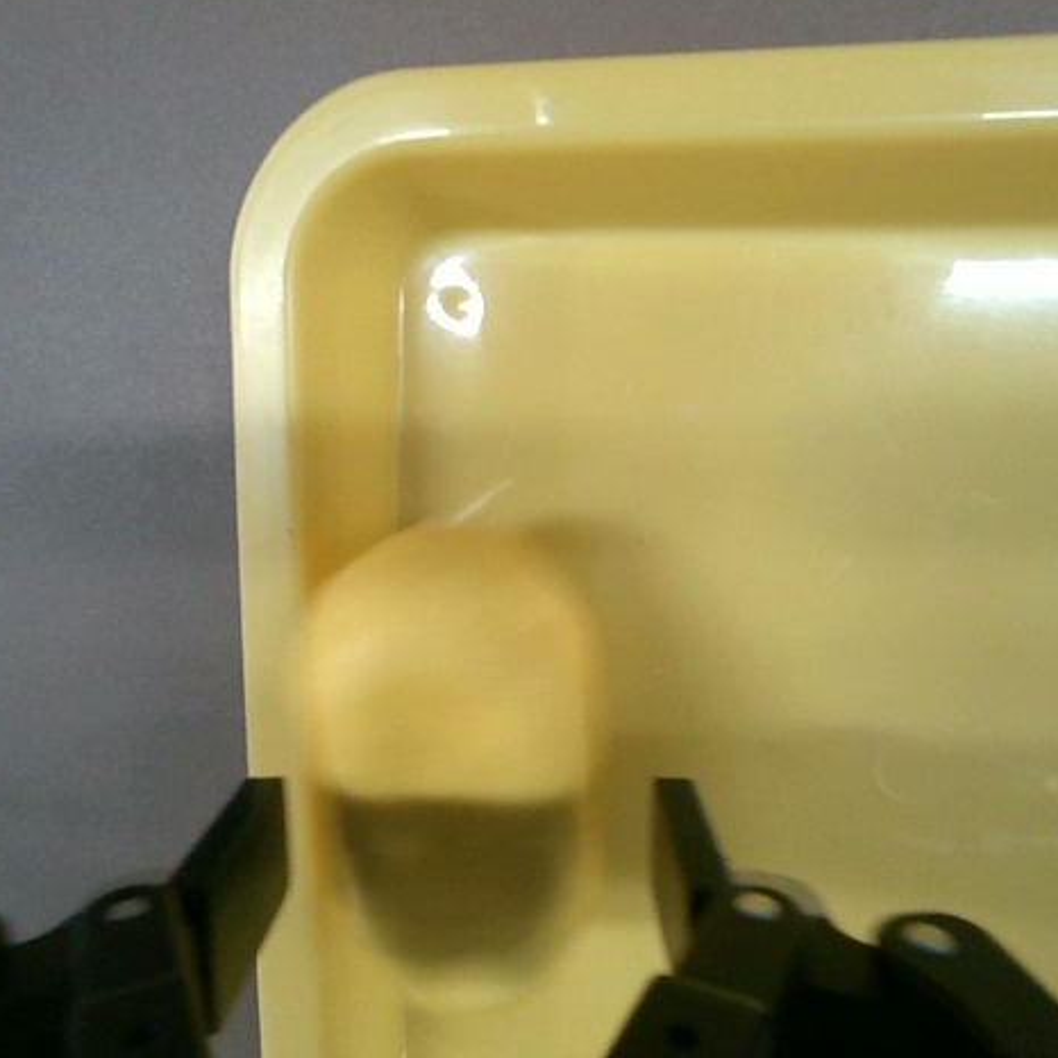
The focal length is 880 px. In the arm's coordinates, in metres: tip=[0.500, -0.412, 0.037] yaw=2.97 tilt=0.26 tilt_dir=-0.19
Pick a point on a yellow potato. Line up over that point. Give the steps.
Yellow potato: pixel (448, 682)
Spot straight below the gripper: (473, 849)
Gap right in the image ≈ -0.003 m
Gap up in the image ≈ 0.033 m
Image right, in the arm's axes = (cos(yaw), sin(yaw)) = (cos(2.97), sin(2.97)) = (-0.985, 0.171)
Image up, in the arm's axes = (-sin(yaw), cos(yaw)) = (-0.171, -0.985)
Move = gap right × image right + gap up × image up = -0.003 × (-0.985, 0.171) + 0.033 × (-0.171, -0.985) = (-0.003, -0.033) m
Goal = tip + move = (0.500, -0.412) + (-0.003, -0.033) = (0.497, -0.445) m
Distance to move = √((-0.003)² + (-0.033)²) = 0.033 m
Lined up already (within 0.02 m)? 0.033 ≥ 0.02, so no
